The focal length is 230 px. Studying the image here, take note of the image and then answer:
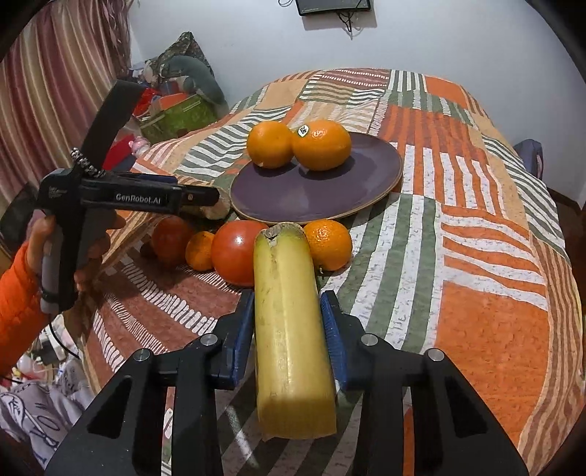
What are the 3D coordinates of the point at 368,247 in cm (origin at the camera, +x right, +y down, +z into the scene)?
(6.2, 0.4, 16.3)

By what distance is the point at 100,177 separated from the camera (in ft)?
0.38

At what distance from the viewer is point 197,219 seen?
0.22m

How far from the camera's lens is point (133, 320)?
0.15m

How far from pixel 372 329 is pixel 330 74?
0.63 metres

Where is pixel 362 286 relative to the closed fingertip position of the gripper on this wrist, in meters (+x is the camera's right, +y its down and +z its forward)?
(0.047, -0.009, 0.007)

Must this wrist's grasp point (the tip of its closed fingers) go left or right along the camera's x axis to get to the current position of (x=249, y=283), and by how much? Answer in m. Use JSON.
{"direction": "left", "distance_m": 0.025}

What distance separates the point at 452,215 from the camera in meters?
0.17

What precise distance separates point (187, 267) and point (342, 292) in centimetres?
13.5

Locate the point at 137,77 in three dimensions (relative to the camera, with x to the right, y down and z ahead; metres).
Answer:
(-1.227, -1.364, 1.175)

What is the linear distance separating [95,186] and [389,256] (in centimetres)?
21.0

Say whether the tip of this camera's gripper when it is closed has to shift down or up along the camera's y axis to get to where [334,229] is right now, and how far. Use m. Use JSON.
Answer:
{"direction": "up", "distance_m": 0.045}

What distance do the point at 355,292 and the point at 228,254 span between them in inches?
3.31

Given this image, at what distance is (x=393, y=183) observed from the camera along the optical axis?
17.8cm

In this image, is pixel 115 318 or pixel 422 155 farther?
pixel 422 155

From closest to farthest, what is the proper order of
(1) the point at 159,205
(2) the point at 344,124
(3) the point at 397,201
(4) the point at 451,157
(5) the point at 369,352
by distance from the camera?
(5) the point at 369,352 < (1) the point at 159,205 < (3) the point at 397,201 < (4) the point at 451,157 < (2) the point at 344,124

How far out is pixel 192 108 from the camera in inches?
51.04

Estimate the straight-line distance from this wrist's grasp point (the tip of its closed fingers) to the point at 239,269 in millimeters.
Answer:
39

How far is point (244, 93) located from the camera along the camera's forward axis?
134.4cm

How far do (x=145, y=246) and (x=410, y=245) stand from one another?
0.836ft

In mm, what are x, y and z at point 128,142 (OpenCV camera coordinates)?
(-765, -486, 820)

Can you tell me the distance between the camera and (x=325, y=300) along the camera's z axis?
0.353 feet

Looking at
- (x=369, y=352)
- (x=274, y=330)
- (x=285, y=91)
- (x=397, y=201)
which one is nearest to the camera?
(x=369, y=352)

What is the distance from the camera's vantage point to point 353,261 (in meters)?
0.15

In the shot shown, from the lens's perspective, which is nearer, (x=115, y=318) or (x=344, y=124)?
(x=115, y=318)
